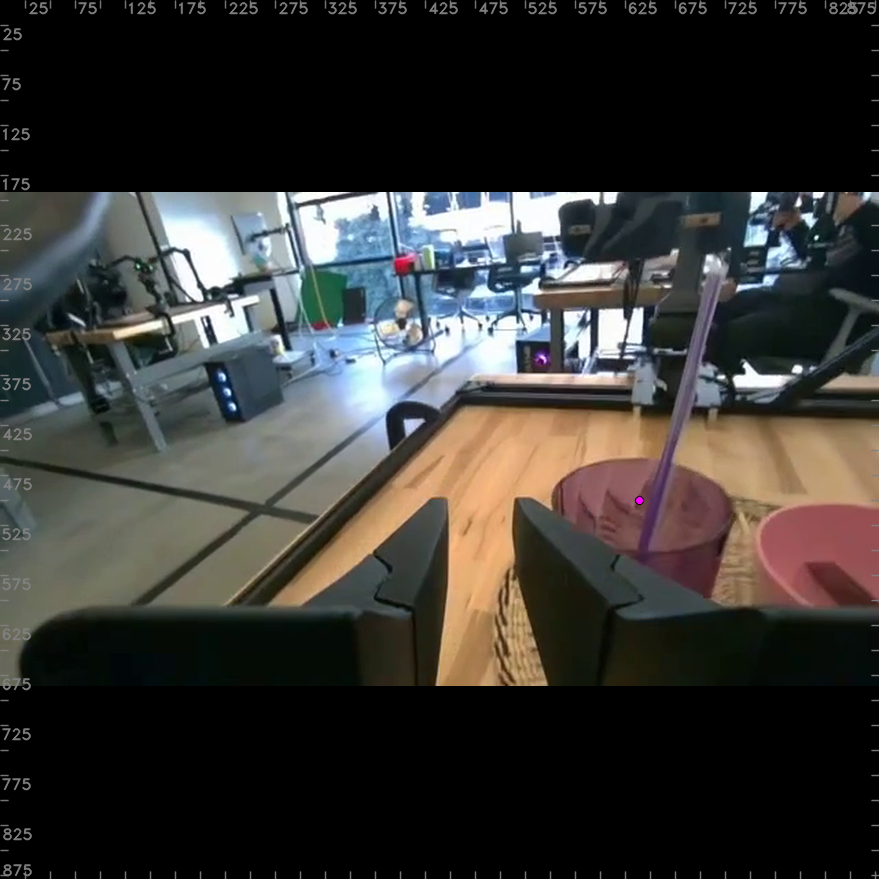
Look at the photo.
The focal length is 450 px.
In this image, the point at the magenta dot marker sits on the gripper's right.
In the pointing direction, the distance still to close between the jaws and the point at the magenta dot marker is 151 millimetres.
